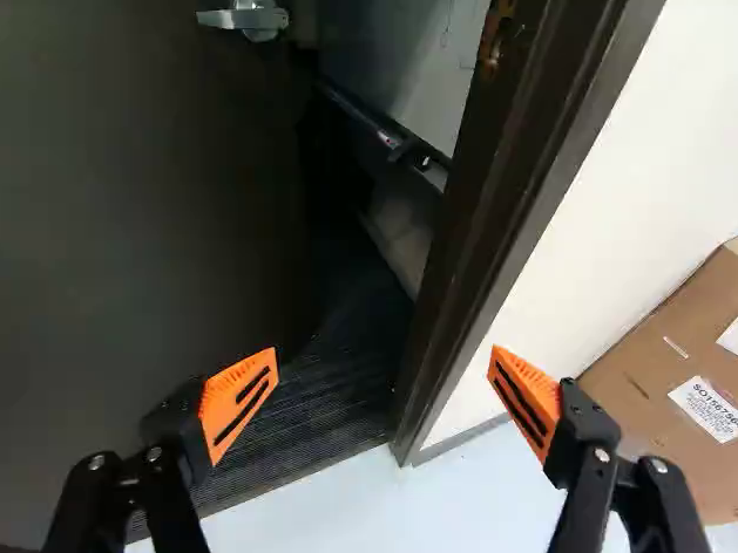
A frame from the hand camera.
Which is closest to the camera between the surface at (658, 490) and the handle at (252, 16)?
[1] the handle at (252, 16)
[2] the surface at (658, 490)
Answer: 2
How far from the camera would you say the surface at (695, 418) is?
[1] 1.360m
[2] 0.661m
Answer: 2
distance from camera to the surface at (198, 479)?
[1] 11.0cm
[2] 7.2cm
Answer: 1
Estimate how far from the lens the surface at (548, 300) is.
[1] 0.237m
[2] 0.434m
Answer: 2
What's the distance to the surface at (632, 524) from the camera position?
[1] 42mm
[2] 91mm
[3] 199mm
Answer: 2
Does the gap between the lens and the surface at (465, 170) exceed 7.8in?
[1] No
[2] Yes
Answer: 2
